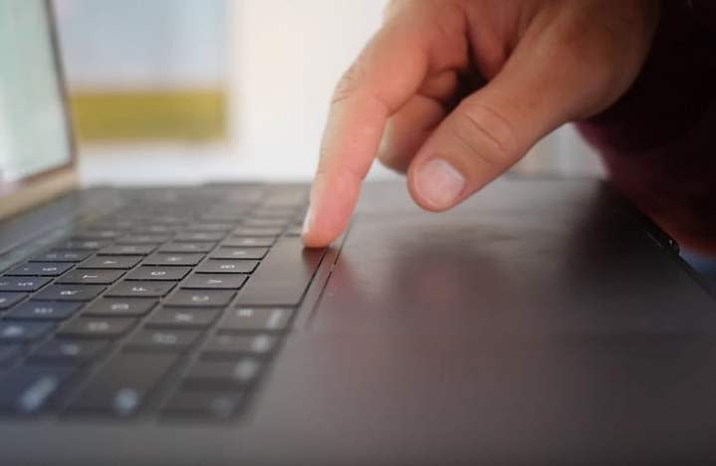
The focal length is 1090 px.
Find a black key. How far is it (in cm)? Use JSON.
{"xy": [123, 383], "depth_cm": 27.2}
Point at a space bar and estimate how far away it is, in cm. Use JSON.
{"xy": [282, 275], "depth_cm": 34.8}
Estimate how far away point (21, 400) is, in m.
0.267
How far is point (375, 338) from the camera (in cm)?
29.5
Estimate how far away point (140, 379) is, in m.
0.273
